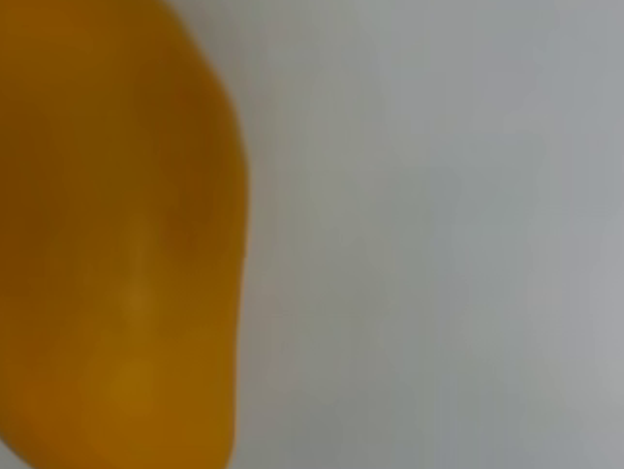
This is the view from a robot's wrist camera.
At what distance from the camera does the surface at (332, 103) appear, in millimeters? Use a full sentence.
The distance between the camera and the surface at (332, 103) comes out to 278 millimetres.

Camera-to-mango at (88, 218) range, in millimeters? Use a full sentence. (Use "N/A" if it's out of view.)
In camera coordinates, the mango at (88, 218) has a depth of 239 millimetres.

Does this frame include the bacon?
no

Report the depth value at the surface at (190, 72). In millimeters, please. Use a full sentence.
The z-distance from the camera to the surface at (190, 72) is 256 millimetres.

